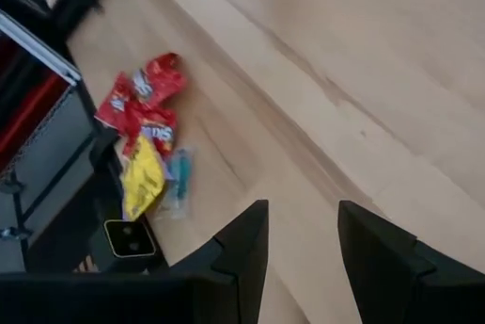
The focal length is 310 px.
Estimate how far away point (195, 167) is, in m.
0.310
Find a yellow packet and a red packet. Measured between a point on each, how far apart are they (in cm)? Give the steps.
Yellow packet: pixel (144, 176), depth ≈ 30.7 cm
Red packet: pixel (160, 82), depth ≈ 33.0 cm
Difference in the image plane ≈ 10.1 cm
Depth difference = 33.0 - 30.7 = 2.3 cm
Distance = sqrt(difference in the image plane^2 + depth difference^2) = sqrt(10.1^2 + 2.3^2) = 10.4 cm
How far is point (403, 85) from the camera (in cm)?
23.2
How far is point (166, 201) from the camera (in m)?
0.307
